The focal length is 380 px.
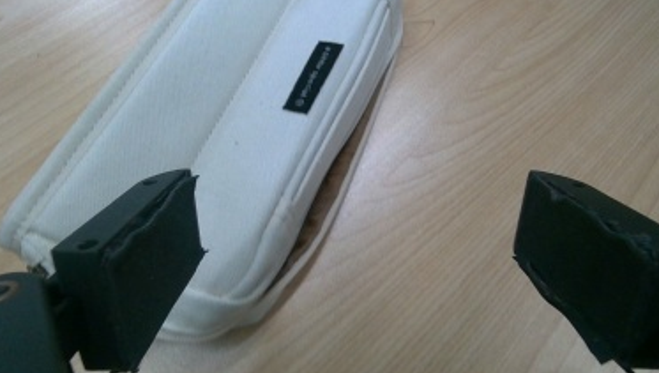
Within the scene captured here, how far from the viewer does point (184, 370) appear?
15.8 cm

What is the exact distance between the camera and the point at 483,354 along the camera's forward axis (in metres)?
0.168

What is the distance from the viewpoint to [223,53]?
17.2 cm

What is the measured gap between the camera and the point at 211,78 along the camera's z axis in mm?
169

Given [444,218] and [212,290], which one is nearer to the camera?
[212,290]

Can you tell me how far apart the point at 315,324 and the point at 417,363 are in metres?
0.048

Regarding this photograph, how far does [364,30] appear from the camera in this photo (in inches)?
6.96

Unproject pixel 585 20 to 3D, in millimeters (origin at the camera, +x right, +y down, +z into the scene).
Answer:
(169, -110, 251)

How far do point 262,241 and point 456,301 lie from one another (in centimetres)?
9.8

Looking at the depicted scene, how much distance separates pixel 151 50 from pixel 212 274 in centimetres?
10.1

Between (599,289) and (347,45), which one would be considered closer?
(599,289)

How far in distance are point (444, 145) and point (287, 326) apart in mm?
123

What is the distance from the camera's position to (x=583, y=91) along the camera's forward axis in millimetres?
228

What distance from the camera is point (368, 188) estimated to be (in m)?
0.195

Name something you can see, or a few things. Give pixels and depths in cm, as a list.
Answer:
- pouch (251, 115): 16.4 cm

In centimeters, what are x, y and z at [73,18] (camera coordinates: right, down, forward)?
(-14.8, -9.7, 22.4)

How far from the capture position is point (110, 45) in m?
0.218

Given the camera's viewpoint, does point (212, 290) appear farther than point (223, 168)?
No
